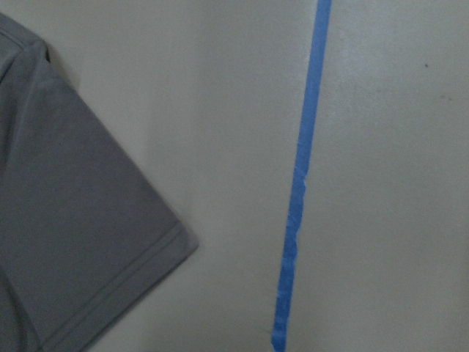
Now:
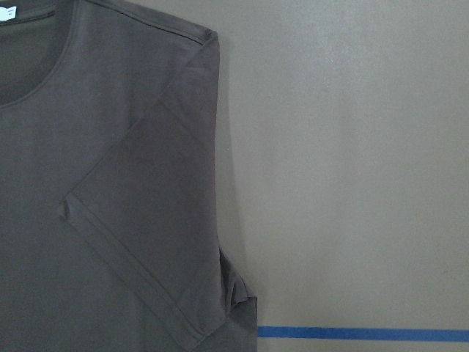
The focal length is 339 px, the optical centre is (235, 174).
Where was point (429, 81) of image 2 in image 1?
[248, 127]
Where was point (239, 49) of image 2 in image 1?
[65, 61]
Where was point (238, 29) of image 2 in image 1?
[69, 41]
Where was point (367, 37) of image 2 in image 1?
[194, 69]
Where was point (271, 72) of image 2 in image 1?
[91, 91]
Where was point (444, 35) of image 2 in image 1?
[273, 81]
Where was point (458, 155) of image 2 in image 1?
[264, 215]
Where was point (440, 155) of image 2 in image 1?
[245, 211]
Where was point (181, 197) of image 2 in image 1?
out of view
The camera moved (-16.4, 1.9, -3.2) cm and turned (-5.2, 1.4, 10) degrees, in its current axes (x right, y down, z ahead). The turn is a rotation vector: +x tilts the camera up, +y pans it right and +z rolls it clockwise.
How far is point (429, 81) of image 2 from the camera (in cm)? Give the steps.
Same point in image 1: (248, 127)
Lens distortion: small
Without the rotation = (248, 127) rotated by (5.2, -1.4, -10) degrees = (229, 94)
Disparity in x = 229 - 429 = -200 px
Pixels from centre = 229 - 235 = -6 px
Depth = (focal length · move right - pixels from centre · move ahead) / disparity = (339 · (-16.4) - (-6) · (-3.2)) / (-200) = (-5559.6 - 19.2) / (-200) = -5578.8 / (-200) = 27.9 cm
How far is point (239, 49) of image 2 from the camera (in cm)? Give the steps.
Same point in image 1: (65, 61)
Lens distortion: small
Without the rotation = (65, 61) rotated by (5.2, -1.4, -10) degrees = (28, 58)
Disparity in x = 28 - 239 = -211 px
Pixels from centre = 28 - 235 = -207 px
Depth = (focal length · move right - pixels from centre · move ahead) / disparity = (339 · (-16.4) - (-207) · (-3.2)) / (-211) = (-5559.6 - 662.4) / (-211) = -6222 / (-211) = 29.5 cm
